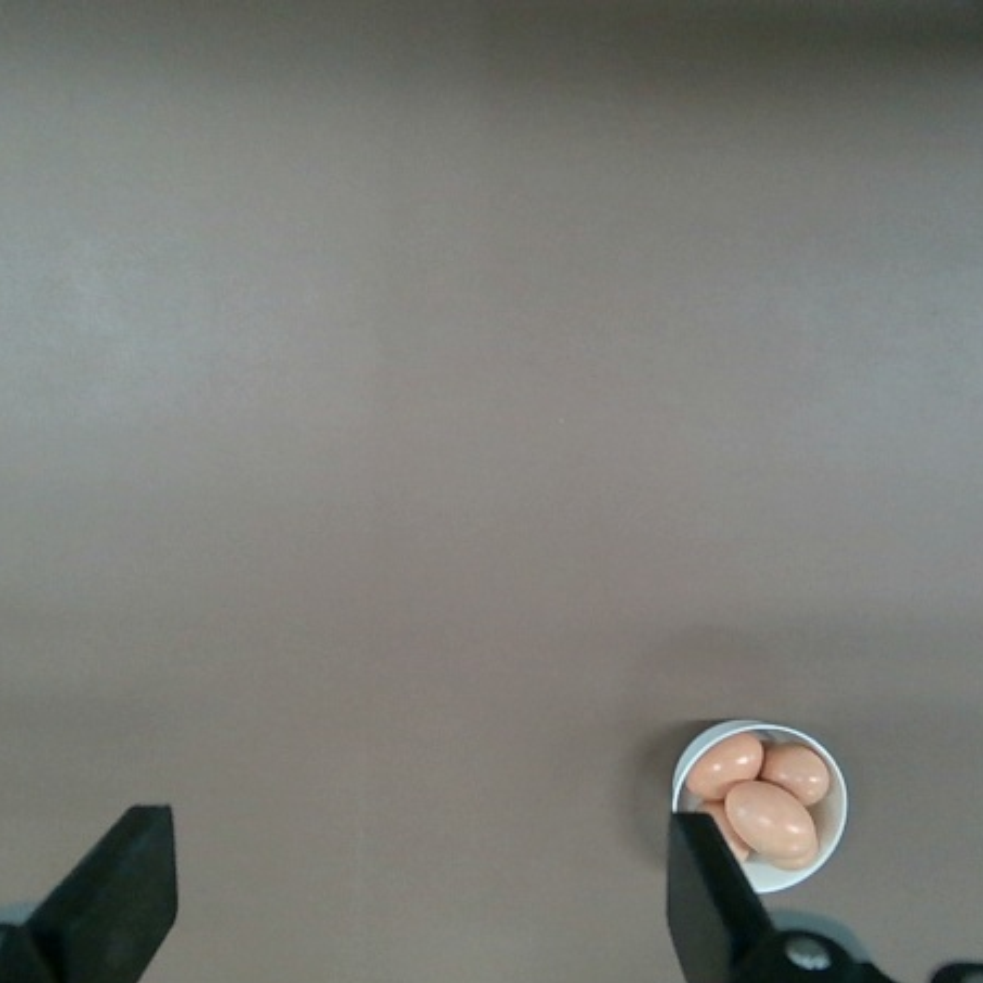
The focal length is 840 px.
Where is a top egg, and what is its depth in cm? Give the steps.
Position in the image: (732, 760)
Edge pixels: (691, 789), (760, 744)
Size in pixels = √((760 - 691)² + (789 - 744)²) = 82 px
Actual size ≈ 5.6 cm
Depth = focal length × actual size / size in pixels = 840 × 5.6 / 82 = 57.4 cm
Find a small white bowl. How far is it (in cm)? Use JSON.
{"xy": [830, 814], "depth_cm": 56.3}
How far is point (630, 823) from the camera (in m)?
0.610
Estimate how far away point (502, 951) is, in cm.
61.9
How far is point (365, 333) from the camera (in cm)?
56.7
